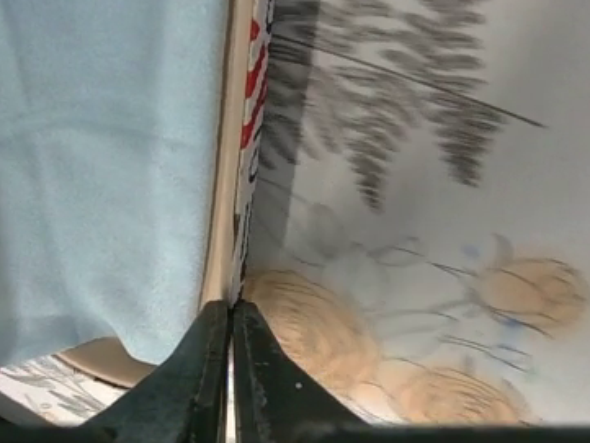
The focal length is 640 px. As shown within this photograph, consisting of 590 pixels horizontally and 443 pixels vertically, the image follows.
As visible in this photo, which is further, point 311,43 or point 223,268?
point 223,268

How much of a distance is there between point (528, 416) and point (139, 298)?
0.311 ft

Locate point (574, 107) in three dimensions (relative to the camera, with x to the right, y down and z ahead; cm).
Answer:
(4.3, -1.8, 10.3)

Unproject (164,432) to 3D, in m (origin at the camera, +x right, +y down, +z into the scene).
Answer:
(-0.016, 0.025, 0.074)

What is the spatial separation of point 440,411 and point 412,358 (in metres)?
0.016

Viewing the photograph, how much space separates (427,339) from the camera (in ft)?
0.462

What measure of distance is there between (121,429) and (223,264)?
0.220ft

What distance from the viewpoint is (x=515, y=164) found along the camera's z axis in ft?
0.366

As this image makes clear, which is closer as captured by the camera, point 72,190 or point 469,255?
point 469,255

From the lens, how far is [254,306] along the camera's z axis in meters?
0.141

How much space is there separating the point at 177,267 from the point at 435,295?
0.059 m

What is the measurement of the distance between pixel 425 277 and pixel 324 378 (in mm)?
45

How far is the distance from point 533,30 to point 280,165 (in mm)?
53

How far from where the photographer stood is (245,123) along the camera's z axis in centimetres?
11.6

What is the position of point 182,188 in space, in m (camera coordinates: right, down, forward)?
(-0.025, -0.007, 0.139)

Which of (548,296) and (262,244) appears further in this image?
(262,244)

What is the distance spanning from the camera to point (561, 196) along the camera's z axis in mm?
112

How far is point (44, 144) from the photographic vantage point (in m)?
0.148

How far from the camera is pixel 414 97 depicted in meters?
0.112

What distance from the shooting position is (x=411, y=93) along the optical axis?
0.368ft

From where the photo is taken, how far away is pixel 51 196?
156 millimetres
